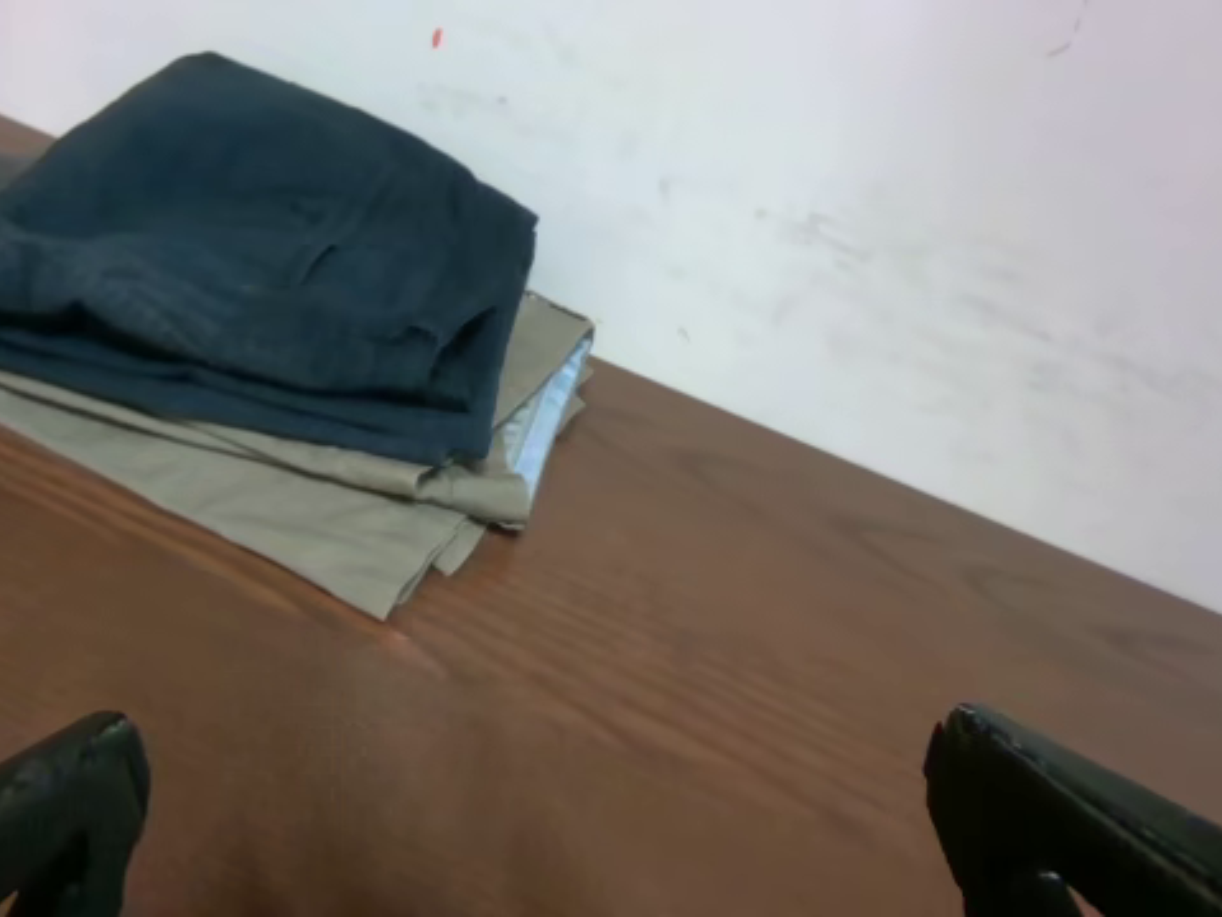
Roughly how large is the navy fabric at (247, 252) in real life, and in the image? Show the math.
Actual size ≈ 24.8 cm
Edges: (12, 186), (509, 326)
Size in pixels = √((509 - 12)² + (326 - 186)²) = 516 px
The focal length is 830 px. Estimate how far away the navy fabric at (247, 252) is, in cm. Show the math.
Depth = focal length × actual size / size in pixels = 830 × 24.8 / 516 = 39.9 cm
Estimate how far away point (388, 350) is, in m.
0.402
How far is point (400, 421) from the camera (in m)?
0.390
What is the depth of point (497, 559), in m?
0.391
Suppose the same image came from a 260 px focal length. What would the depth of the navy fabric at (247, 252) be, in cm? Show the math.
Depth = focal length × actual size / size in pixels = 260 × 24.8 / 516 = 12.5 cm
